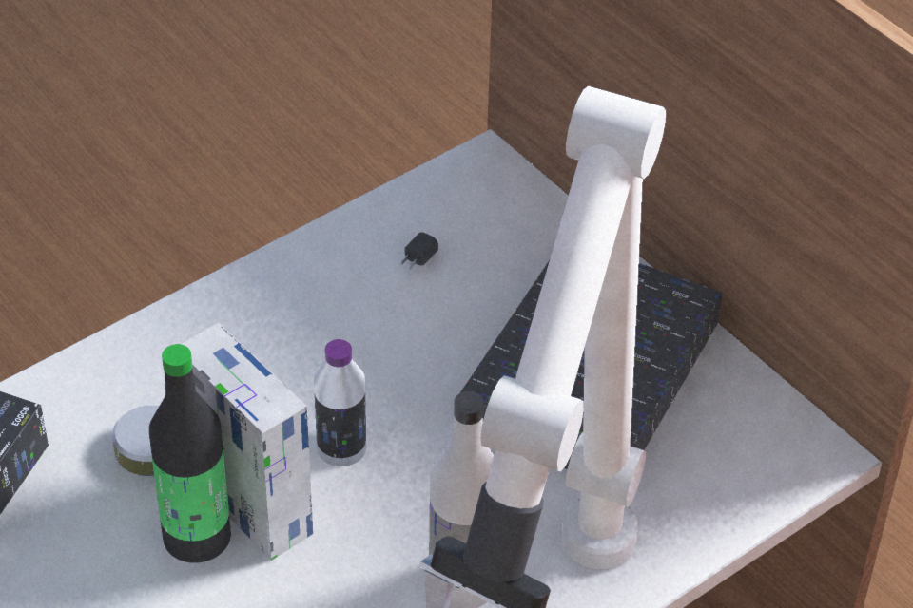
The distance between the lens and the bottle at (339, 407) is 2.4 meters.
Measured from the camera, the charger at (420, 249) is 2.7 meters away.
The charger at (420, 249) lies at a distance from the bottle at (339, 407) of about 0.4 meters.
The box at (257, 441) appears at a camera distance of 2.3 meters.
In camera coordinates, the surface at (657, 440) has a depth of 2.6 meters.
